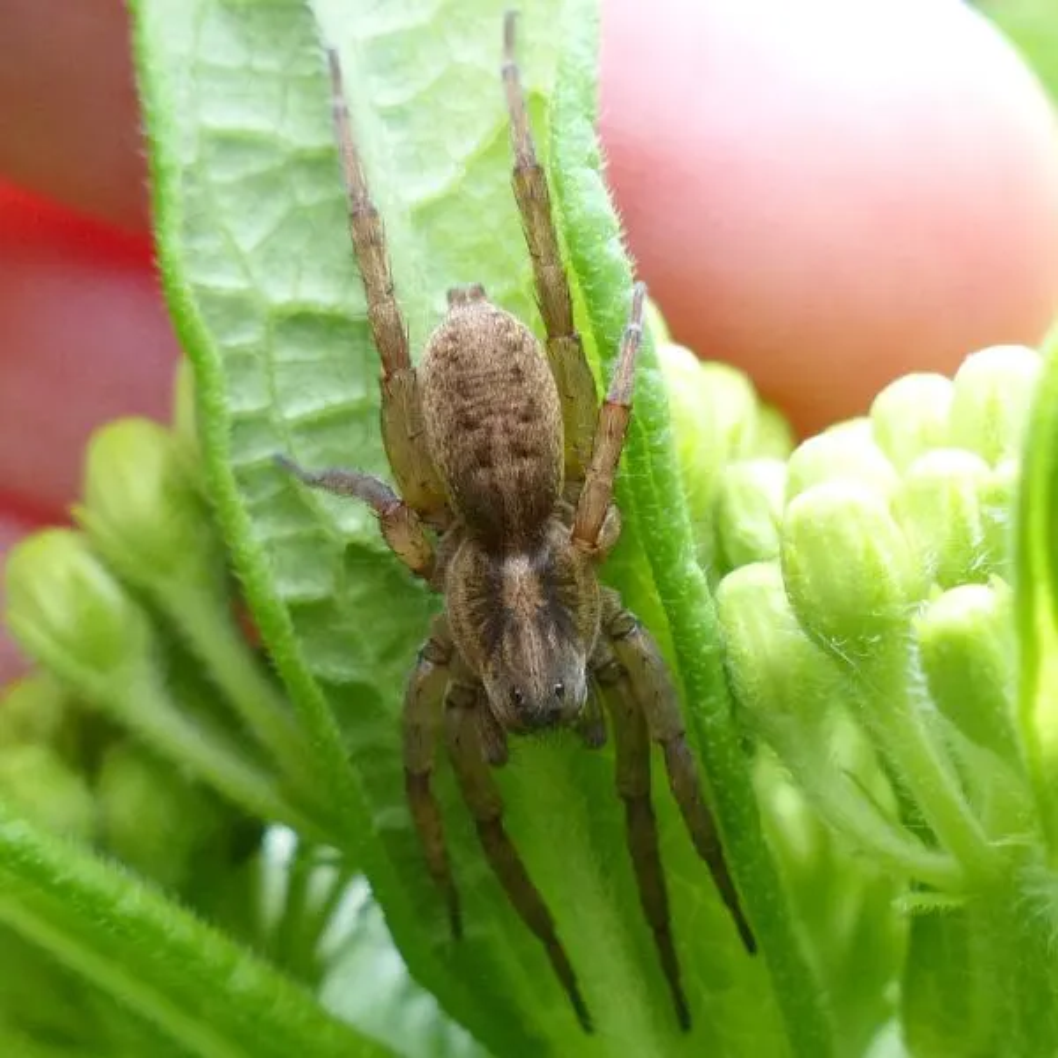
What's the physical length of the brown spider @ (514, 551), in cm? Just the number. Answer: 2.7
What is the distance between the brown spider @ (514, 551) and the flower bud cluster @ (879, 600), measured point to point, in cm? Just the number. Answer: 1.8
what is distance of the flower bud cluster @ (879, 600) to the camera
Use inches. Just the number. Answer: 1.9
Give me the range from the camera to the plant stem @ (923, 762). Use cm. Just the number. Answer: 4.8
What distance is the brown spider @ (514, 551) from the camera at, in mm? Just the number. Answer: 65
